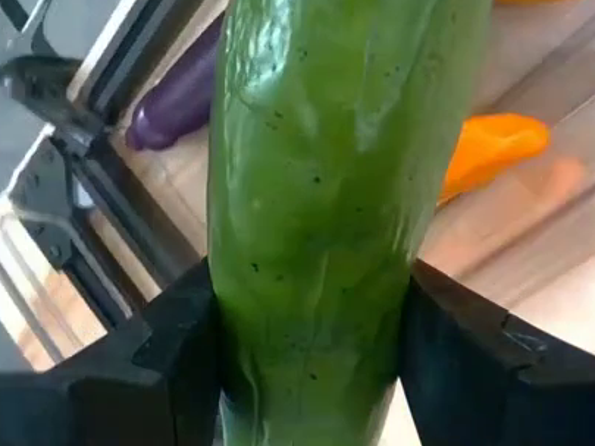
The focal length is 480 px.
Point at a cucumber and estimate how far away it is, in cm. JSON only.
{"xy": [356, 24], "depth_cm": 6.5}
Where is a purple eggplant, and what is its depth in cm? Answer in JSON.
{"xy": [174, 107], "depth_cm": 22.0}
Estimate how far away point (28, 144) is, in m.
0.298
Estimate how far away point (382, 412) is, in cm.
9.5
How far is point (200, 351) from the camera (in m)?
0.077
